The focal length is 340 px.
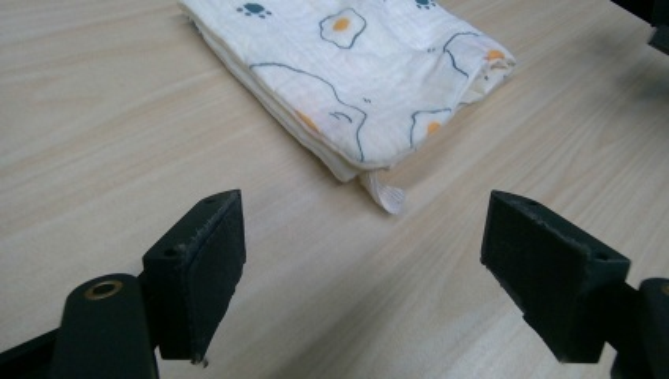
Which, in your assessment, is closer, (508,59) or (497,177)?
(497,177)

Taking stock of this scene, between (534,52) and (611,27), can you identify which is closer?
(534,52)

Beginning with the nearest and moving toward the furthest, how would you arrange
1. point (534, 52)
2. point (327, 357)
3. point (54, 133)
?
1. point (327, 357)
2. point (54, 133)
3. point (534, 52)

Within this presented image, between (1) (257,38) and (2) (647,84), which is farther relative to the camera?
(2) (647,84)

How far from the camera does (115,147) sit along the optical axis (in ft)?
0.48

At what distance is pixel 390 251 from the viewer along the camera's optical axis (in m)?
0.14

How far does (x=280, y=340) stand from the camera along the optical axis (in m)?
0.12

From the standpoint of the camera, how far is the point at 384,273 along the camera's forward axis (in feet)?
0.46

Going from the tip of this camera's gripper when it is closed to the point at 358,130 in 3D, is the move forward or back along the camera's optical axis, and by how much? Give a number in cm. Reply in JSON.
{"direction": "forward", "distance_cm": 3.1}

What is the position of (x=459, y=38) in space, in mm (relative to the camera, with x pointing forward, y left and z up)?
(201, -74, 89)

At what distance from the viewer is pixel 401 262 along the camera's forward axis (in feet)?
0.47

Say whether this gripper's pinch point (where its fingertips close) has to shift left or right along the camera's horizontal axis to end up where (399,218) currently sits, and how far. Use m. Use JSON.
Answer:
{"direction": "right", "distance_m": 0.020}

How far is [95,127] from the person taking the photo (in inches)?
5.95

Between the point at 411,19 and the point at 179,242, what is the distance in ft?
0.66

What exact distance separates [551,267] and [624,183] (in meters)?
0.16

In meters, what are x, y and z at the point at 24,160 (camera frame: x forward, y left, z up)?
(0.138, 0.126, 0.012)

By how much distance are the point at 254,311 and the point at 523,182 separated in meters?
0.14

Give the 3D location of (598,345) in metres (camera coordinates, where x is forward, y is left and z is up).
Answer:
(0.068, -0.053, -0.031)

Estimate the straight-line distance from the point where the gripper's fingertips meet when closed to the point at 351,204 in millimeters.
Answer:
39

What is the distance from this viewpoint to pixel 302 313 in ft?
0.41

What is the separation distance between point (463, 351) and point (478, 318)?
0.01m

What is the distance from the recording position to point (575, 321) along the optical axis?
68 mm

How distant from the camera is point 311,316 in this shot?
126 millimetres

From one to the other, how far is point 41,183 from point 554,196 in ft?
0.76

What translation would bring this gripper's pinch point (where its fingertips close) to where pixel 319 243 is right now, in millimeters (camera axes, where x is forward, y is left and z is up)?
(27, 16, -15)

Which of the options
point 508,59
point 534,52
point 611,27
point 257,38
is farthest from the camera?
point 611,27
